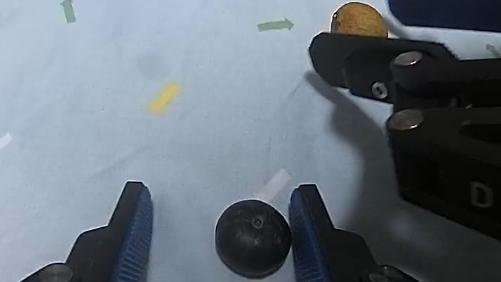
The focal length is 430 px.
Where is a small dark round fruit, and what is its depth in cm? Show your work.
Pixel: (251, 239)
Edges: (216, 221), (287, 256)
Span in pixels = √((287 - 216)² + (256 - 221)²) = 79 px
Actual span ≈ 2.1 cm
Depth = focal length × actual span / span in pixels = 430 × 2.1 / 79 = 11.4 cm
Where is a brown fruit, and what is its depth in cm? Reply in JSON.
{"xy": [358, 20], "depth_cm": 15.1}
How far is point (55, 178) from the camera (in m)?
0.131
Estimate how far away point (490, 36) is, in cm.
17.1
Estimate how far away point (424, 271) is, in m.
0.112
